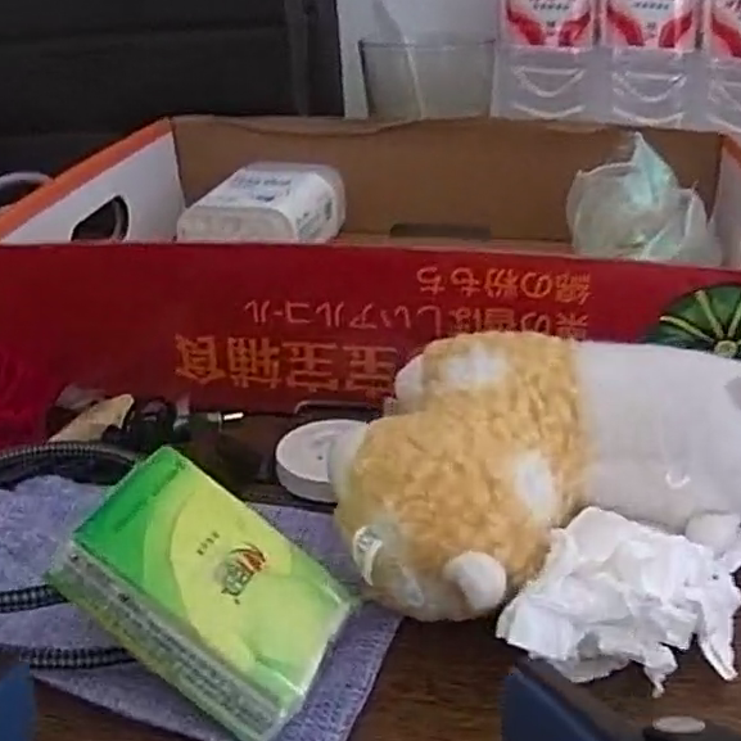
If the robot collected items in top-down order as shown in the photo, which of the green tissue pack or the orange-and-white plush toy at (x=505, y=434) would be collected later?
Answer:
the green tissue pack
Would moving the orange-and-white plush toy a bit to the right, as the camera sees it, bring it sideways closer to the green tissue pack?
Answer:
no
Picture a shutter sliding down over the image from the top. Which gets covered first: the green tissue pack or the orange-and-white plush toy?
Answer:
the orange-and-white plush toy
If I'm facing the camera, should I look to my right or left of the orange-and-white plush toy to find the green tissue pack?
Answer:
right
